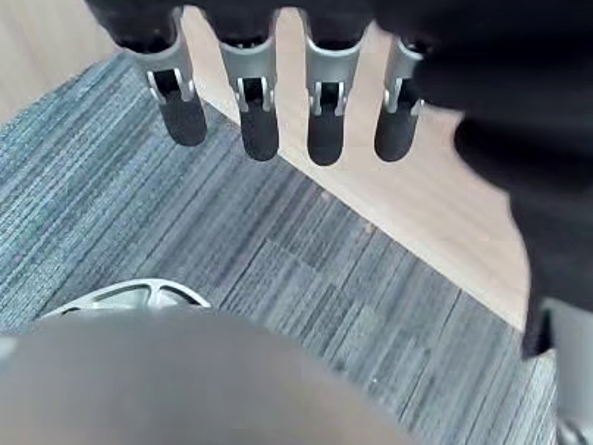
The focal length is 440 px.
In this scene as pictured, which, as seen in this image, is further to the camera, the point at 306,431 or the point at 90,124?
the point at 90,124

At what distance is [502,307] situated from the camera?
709 mm

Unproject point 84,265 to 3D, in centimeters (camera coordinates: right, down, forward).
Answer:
(-26.8, 5.4, 57.9)

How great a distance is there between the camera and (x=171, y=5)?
76 mm

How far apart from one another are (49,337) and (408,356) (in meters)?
0.625

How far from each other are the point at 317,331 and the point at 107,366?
21.77 inches

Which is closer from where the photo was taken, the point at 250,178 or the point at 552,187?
the point at 552,187

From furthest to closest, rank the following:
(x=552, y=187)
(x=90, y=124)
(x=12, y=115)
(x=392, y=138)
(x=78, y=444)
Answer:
(x=90, y=124)
(x=12, y=115)
(x=392, y=138)
(x=78, y=444)
(x=552, y=187)

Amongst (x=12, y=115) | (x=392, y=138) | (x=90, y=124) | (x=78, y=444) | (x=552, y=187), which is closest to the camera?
(x=552, y=187)

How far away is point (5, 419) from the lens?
9.4 centimetres

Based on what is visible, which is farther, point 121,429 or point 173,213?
point 173,213

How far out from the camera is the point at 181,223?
619mm

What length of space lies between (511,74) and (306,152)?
1.953ft

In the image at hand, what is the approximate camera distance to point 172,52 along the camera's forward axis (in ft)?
0.359

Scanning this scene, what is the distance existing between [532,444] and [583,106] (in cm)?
83.1

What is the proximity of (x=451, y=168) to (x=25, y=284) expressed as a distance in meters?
0.603

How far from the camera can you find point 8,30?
421 millimetres

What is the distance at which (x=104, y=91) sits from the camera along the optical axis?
62.5 centimetres

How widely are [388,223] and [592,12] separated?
64.9 cm

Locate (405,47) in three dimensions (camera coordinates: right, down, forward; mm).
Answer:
(25, -39, 99)

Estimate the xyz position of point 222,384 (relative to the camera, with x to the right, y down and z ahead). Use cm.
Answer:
(-1.7, 3.9, 10.7)

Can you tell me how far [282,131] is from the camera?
0.627 m

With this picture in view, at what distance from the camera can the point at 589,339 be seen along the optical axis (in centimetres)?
5.5
